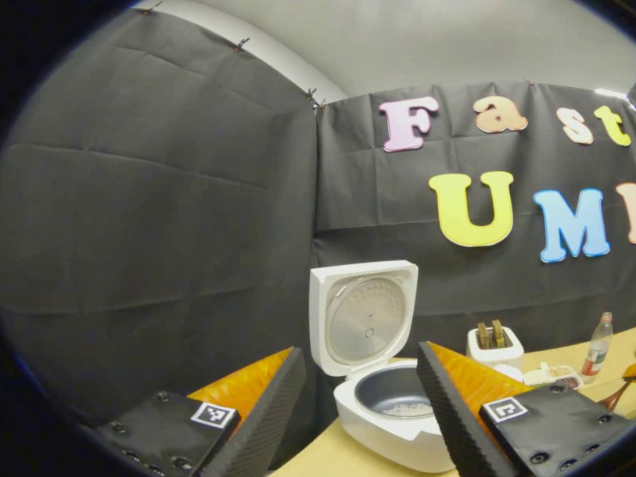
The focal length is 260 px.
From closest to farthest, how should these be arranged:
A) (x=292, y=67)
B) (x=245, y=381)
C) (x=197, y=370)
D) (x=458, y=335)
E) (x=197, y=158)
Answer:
1. (x=245, y=381)
2. (x=197, y=370)
3. (x=197, y=158)
4. (x=458, y=335)
5. (x=292, y=67)

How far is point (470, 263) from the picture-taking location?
0.81 m

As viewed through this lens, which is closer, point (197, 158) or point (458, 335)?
point (197, 158)

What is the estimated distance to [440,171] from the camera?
906 millimetres

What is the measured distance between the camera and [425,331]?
2.811ft

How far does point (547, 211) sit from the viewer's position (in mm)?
649

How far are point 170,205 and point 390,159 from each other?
0.90m

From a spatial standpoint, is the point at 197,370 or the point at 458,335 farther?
the point at 458,335

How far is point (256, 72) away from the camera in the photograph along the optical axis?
36.33 inches

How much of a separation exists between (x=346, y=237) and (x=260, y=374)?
978 millimetres

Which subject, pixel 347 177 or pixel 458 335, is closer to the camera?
pixel 458 335

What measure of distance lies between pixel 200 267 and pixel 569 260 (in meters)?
1.30

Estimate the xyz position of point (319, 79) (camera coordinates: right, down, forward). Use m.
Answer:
(-0.059, -1.982, 2.237)

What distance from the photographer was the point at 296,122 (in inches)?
45.41

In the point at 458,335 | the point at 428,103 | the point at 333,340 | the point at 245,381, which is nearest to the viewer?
the point at 245,381

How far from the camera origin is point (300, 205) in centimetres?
111.5

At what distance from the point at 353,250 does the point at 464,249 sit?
1.490 feet

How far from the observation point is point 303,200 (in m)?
1.13

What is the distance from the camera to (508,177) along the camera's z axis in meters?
0.74

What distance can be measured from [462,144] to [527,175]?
321 millimetres

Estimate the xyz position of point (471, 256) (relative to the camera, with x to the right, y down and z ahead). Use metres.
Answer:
(0.570, 0.076, 0.808)

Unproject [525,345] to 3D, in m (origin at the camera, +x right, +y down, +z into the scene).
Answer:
(0.779, 0.480, 0.630)

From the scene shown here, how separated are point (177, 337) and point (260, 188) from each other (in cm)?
66.2
